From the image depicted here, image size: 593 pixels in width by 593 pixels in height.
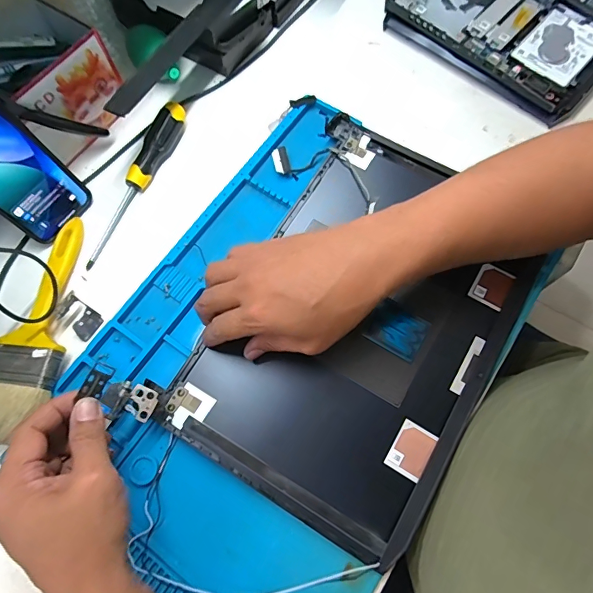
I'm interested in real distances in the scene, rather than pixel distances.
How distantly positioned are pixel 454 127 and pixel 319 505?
16.65 inches

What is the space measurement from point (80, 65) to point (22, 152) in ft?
0.359

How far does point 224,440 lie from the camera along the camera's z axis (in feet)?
1.199

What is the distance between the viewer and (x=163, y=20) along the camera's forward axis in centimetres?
47.6

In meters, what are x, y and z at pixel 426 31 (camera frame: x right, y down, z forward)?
(0.152, -0.309, 0.494)

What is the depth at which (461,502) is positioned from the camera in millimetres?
331

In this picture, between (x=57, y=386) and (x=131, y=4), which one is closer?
(x=57, y=386)

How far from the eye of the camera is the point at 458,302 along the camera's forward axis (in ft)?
1.328

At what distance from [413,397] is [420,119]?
0.327 meters

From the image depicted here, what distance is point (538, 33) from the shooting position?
47.6 cm

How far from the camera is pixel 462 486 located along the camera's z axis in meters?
0.343

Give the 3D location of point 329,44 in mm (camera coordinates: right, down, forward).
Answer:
(43, -329, 553)

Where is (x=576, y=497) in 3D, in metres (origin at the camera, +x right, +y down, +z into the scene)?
(0.158, 0.114, 0.239)

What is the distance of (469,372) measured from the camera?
38.0cm

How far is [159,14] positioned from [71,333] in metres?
0.361

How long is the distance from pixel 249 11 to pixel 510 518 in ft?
1.807

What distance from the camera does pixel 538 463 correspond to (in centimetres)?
27.9

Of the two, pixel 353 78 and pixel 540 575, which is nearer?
pixel 540 575

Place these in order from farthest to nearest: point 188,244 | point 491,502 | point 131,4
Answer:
point 131,4
point 188,244
point 491,502

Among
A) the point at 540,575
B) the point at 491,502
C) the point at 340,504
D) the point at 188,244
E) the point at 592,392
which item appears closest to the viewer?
the point at 540,575

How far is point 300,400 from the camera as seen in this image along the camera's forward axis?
37.5 cm

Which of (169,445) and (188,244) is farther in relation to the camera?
(188,244)

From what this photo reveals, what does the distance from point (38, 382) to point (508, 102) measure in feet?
1.845
